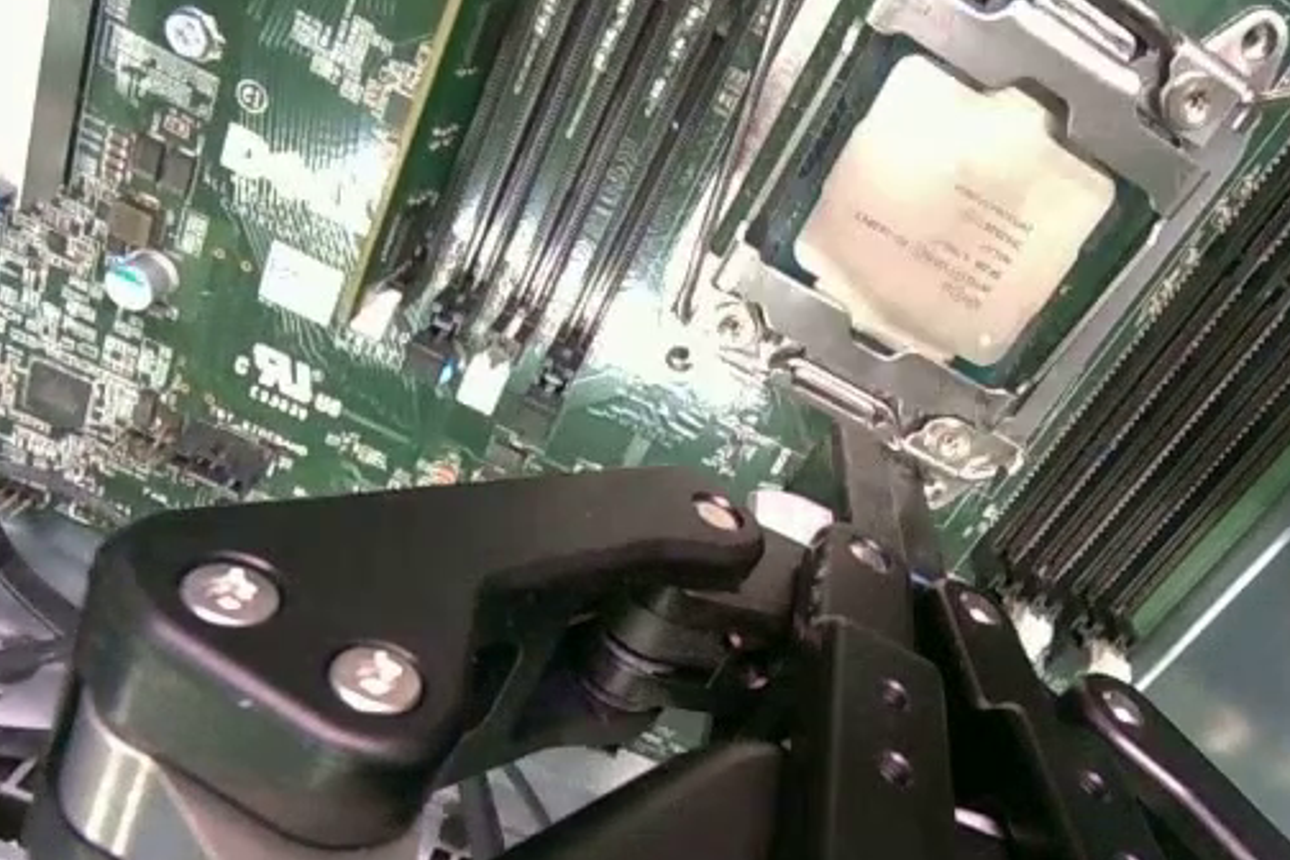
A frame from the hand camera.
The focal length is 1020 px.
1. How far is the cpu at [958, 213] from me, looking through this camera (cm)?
Approximately 16.9cm.
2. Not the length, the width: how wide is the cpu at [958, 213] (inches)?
1.7in
